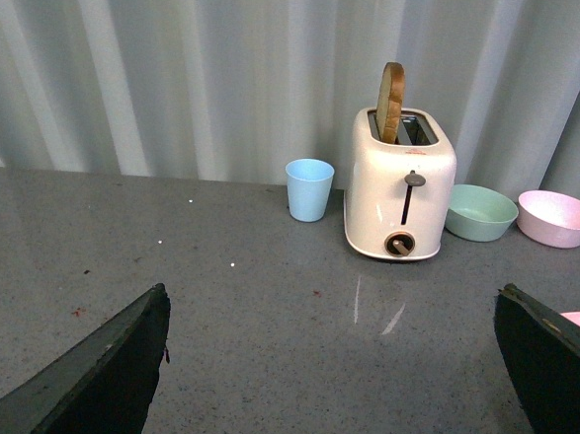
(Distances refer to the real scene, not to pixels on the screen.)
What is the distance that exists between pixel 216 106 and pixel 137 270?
1.037ft

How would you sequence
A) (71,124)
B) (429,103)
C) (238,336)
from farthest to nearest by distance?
(71,124), (429,103), (238,336)

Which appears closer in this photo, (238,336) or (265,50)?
(238,336)

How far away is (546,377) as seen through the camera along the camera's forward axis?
8.1 cm

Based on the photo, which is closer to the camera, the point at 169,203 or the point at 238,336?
the point at 238,336

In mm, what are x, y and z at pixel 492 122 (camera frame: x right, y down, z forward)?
(360, -168, 692)

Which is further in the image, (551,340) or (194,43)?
(194,43)

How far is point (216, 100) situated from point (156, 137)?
15.5cm

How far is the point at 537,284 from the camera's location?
535 millimetres

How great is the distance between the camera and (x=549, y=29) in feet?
1.92

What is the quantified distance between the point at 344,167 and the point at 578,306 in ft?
1.38

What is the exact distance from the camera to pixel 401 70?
520 millimetres

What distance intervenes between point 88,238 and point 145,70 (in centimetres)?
30.5

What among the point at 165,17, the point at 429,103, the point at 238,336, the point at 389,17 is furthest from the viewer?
the point at 429,103

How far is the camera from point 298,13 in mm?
593

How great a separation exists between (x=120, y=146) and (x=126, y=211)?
157 mm

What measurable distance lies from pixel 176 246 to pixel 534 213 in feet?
1.97

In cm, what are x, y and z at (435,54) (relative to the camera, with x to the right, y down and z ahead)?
(23.9, -26.8, 64.2)

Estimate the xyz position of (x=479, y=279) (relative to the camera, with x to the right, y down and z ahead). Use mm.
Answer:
(263, 87, 540)

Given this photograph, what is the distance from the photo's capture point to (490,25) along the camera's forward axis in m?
0.58

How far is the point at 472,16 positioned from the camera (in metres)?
0.59

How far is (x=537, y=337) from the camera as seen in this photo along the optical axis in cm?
8.3

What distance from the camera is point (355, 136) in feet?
1.85
